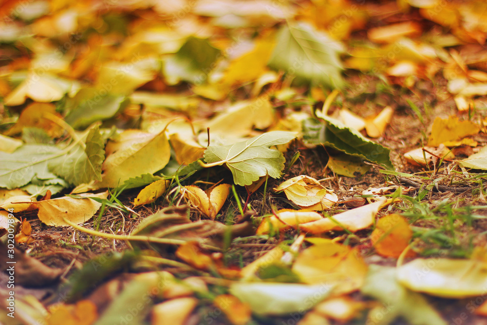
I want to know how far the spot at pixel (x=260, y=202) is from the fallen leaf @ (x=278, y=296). 89 mm
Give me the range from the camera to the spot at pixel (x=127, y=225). 269 mm
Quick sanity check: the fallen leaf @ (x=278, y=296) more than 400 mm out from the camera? no
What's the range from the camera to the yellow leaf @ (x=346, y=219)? 239 mm
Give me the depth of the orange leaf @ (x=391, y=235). 219 mm
